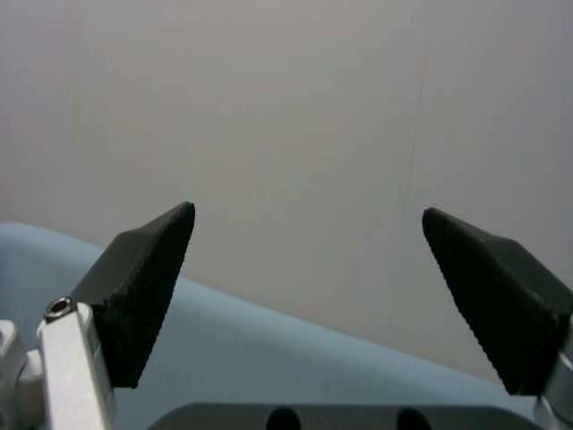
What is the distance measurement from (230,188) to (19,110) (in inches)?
33.11

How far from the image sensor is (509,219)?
0.74 metres

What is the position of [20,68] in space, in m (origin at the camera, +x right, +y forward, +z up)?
(-0.960, 1.048, 0.404)

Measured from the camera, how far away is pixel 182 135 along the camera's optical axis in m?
0.92

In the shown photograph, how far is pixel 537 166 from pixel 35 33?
1.60 metres

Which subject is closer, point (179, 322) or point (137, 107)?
point (179, 322)

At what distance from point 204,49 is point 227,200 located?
0.37m

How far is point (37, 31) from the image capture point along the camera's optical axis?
101.9 centimetres

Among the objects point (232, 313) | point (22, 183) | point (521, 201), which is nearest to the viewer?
point (232, 313)

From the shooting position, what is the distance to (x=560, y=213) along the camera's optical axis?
717 mm

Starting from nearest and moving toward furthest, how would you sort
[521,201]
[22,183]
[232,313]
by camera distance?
[232,313] < [521,201] < [22,183]

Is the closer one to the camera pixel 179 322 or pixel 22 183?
pixel 179 322

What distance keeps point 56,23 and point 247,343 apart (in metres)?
1.19

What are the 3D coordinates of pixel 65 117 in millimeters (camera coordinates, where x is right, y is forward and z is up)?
(-762, 1003, 258)

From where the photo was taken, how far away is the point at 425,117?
0.79m

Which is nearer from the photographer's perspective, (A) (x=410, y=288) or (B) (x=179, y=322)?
(B) (x=179, y=322)

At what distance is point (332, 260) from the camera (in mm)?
833

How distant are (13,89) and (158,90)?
23.00 inches

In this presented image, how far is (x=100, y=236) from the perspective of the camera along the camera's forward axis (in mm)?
937

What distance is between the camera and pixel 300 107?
2.817ft

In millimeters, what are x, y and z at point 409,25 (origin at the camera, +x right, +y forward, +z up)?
(352, 808, 402)

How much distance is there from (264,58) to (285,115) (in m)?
0.15

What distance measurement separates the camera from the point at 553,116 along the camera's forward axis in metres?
0.73
